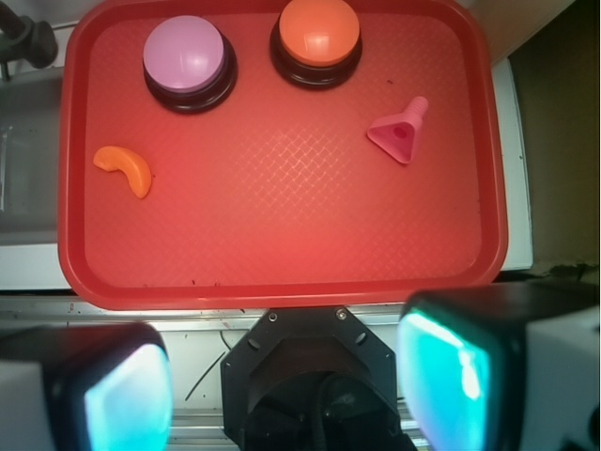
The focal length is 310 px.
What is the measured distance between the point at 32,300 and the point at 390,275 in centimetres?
33.9

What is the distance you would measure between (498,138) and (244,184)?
23.8 centimetres

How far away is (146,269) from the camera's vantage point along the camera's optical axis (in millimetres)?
277

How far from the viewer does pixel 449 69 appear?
0.291m

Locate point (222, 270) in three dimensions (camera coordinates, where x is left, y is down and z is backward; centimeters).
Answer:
(5.7, 3.6, -27.8)

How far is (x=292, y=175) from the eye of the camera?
0.284 m

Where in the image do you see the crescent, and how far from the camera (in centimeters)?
[134,165], 26.9 centimeters

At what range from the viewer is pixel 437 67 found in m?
0.291

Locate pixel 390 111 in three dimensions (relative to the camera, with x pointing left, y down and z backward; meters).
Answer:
(-0.099, -0.112, -0.288)

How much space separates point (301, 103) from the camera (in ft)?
0.942

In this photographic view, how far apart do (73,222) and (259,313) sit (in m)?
0.187

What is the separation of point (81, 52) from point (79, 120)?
70mm

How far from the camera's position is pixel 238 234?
11.04 inches

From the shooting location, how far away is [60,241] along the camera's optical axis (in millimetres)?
265

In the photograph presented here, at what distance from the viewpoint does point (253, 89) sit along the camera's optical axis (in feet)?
0.943
